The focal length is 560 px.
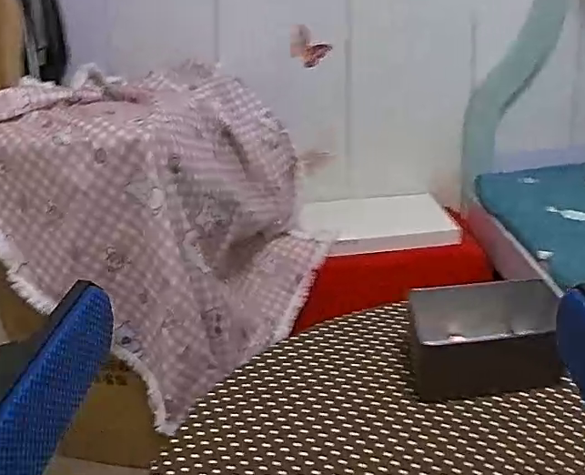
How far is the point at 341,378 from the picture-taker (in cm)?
52.4

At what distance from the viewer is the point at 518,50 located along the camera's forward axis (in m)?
1.589

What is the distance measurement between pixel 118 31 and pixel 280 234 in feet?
2.541

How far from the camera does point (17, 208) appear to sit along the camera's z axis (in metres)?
0.981

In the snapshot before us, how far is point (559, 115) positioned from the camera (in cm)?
168.6

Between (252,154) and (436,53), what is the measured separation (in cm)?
69.0

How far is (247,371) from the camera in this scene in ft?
1.781

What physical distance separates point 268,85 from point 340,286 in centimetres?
63.6

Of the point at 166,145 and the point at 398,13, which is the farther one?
the point at 398,13

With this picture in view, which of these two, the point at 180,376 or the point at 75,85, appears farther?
the point at 75,85

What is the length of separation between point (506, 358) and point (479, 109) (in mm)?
1373

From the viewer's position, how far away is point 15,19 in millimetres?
1133

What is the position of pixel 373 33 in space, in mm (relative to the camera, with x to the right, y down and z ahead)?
(241, -608, 1578)

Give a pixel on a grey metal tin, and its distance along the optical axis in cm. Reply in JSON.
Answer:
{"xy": [484, 338], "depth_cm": 45.0}

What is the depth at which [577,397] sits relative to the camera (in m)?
0.450

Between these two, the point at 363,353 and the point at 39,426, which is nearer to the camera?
the point at 39,426

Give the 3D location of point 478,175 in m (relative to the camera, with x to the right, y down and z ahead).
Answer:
(0.604, -0.193, 1.745)

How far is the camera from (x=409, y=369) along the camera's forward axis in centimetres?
52.7
